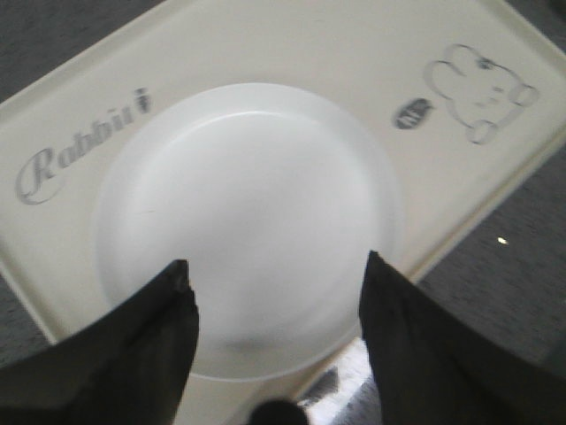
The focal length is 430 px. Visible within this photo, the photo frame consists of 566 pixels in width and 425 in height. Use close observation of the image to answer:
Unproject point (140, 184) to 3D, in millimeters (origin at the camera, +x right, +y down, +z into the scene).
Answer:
(-93, -5, 281)

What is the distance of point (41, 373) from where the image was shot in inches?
2.62

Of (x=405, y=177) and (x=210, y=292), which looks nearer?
(x=210, y=292)

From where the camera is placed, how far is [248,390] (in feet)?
0.828

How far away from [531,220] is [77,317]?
0.298 metres

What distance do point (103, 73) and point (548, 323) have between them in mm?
339

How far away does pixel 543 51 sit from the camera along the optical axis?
330 mm

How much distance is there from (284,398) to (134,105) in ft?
0.702

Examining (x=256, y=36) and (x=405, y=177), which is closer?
(x=405, y=177)

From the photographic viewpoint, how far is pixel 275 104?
0.985 feet

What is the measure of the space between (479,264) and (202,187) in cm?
18.8

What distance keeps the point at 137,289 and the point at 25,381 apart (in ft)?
0.675

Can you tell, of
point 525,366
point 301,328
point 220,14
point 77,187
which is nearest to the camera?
point 525,366

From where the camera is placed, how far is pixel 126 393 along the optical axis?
74mm

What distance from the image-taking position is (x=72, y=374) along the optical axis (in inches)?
2.62

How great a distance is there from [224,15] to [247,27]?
20mm

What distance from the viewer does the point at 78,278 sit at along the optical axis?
267 mm

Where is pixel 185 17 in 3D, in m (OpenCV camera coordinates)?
(-0.074, -0.132, 0.329)

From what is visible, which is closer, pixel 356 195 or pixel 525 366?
pixel 525 366

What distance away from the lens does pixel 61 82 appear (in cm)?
30.2

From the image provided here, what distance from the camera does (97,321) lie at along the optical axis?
3.32 inches

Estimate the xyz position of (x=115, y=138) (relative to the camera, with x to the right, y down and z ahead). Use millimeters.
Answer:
(-114, -37, 296)

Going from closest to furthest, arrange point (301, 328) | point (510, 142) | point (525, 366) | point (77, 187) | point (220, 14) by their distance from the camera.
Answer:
point (525, 366), point (301, 328), point (77, 187), point (510, 142), point (220, 14)
